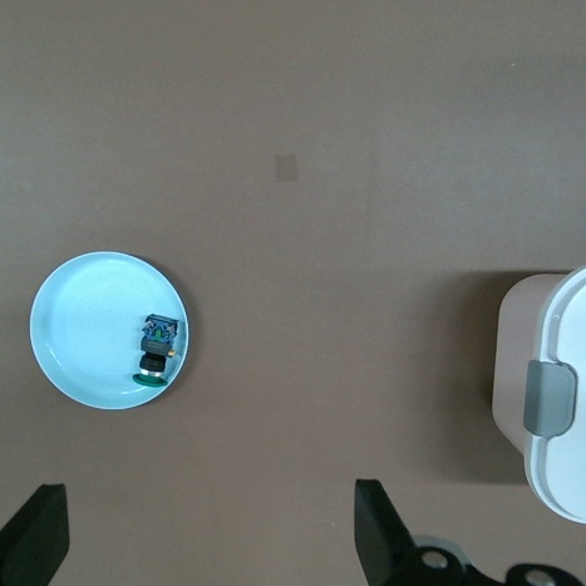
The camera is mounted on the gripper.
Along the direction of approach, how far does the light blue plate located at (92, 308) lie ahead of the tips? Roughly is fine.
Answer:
The forward distance from the fingertips along the gripper's pointing direction to the light blue plate located at (92, 308) is 41 cm.
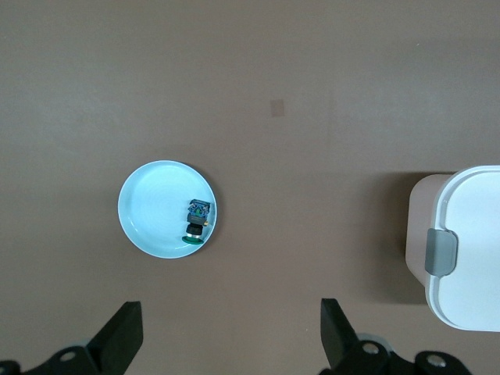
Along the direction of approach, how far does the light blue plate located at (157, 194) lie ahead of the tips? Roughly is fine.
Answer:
The forward distance from the fingertips along the gripper's pointing direction to the light blue plate located at (157, 194) is 41 cm.
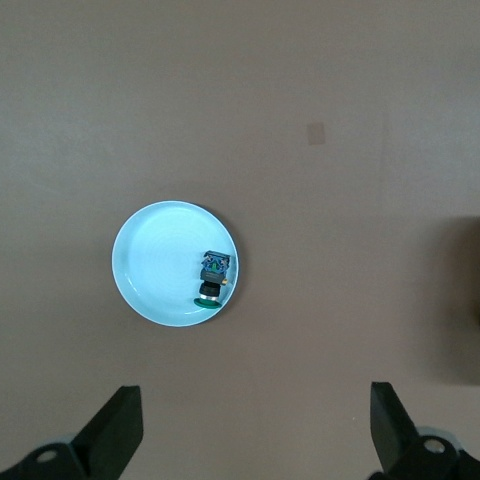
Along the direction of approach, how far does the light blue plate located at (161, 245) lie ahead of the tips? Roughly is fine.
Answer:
The forward distance from the fingertips along the gripper's pointing direction to the light blue plate located at (161, 245) is 41 cm.
